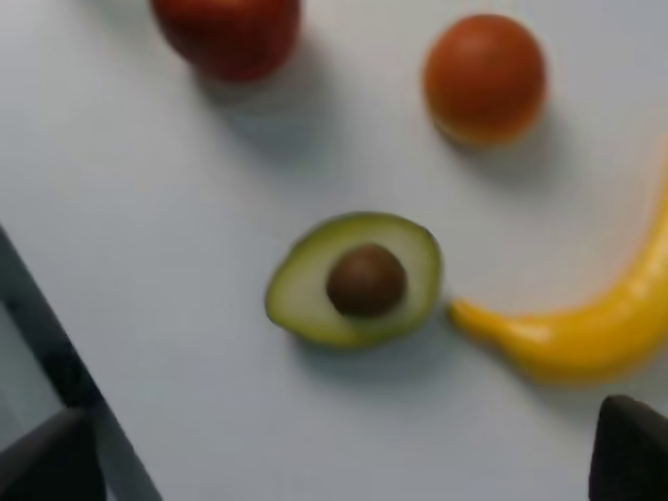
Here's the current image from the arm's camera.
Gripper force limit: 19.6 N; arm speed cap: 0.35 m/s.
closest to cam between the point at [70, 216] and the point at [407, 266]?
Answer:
the point at [407, 266]
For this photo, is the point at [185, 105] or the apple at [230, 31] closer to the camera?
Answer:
the apple at [230, 31]
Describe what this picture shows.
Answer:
A wrist camera looks down at a white surface holding a halved avocado, a banana, a round orange-red fruit and a red fruit cut off by the top edge, with dark gripper tips at the lower corners.
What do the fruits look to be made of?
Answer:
They look like smooth plastic or foam imitation fruit.
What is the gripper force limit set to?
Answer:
19.6 N
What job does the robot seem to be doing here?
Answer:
It seems to be getting ready to pick up one of the items on the white surface.
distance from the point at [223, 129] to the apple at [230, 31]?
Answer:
6.5 centimeters
